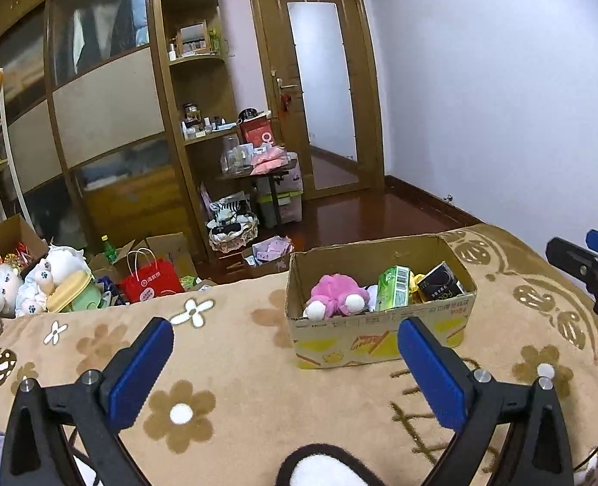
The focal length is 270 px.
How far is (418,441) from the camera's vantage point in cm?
22.1

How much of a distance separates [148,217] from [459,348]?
1543 millimetres

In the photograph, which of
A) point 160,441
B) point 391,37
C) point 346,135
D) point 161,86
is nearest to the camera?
point 160,441

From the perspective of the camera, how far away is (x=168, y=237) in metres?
1.24

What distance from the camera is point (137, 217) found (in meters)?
1.34

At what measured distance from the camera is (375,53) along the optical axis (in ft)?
5.75

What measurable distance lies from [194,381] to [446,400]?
37.9cm

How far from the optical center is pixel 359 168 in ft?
7.16

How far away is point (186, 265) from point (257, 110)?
3.949 feet

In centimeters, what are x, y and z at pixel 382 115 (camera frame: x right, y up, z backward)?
(74.1, 111.0, -206.4)

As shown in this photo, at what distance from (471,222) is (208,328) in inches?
62.95

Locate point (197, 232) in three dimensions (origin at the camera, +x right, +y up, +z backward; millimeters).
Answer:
(-566, 57, -1409)

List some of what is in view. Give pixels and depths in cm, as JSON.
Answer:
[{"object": "door", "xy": [320, 91], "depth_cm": 185.3}, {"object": "wardrobe", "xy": [109, 104], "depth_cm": 96.4}, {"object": "green packet", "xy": [395, 287], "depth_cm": 31.4}, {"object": "pink plush toy", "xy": [335, 296], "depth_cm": 28.5}, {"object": "cardboard box", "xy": [380, 341], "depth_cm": 31.1}, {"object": "red paper bag", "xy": [152, 281], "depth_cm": 93.2}]

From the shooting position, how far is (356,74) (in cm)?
179.2

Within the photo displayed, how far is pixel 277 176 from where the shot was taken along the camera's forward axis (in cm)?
137.5

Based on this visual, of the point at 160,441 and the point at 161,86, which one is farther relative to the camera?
the point at 161,86

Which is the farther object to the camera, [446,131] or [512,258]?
[446,131]

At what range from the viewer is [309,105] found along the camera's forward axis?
1.89 m
